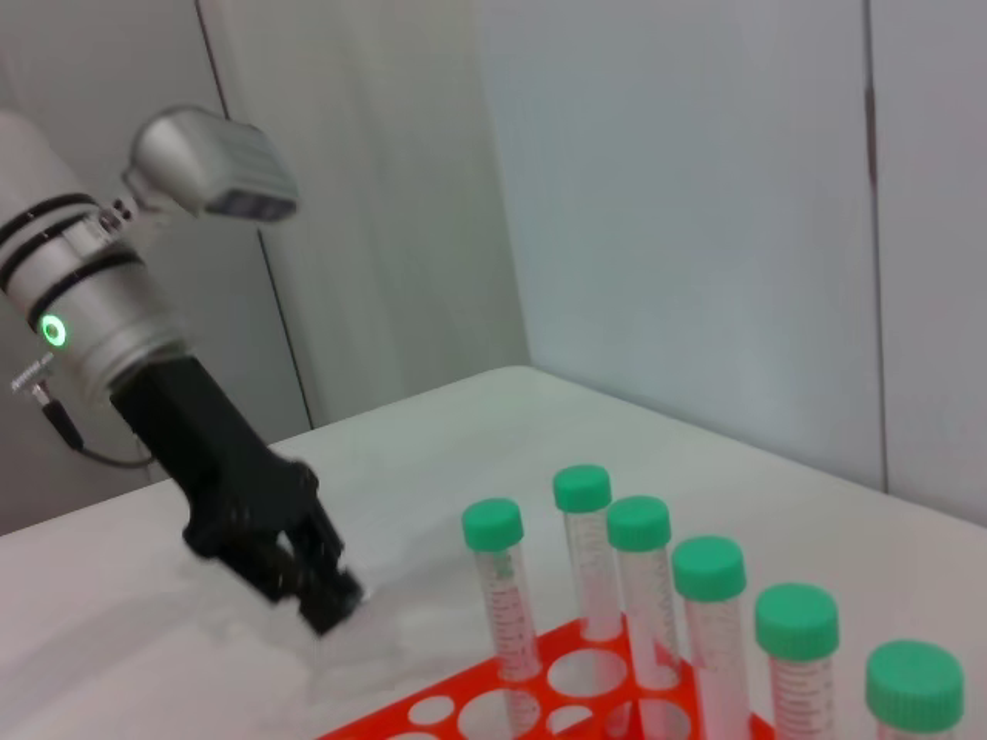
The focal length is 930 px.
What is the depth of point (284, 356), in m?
2.261
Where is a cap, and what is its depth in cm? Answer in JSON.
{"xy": [796, 617], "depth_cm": 23.5}
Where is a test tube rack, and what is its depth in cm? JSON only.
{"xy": [464, 694], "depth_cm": 34.9}
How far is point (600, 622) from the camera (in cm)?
35.1
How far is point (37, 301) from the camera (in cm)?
40.7
